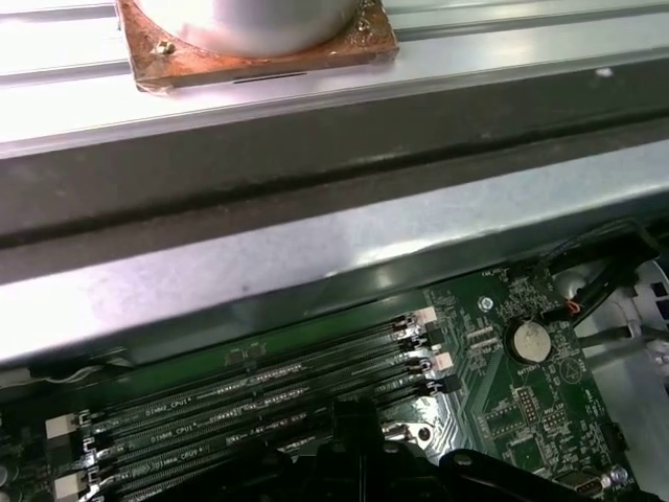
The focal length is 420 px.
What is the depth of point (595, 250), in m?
0.25
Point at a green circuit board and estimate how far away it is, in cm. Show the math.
Position in the image: (537, 417)
Endpoints: (52, 386), (594, 383)
Apparent size = sqrt((594 - 52)^2 + (386 - 383)^2) = 542 px
Physical size: about 24.3 cm
Distance from the camera = focal length * physical size / apparent size = 420 * 24.3 / 542 = 18.8 cm
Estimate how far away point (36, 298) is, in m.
0.04
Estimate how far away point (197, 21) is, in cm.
21.9
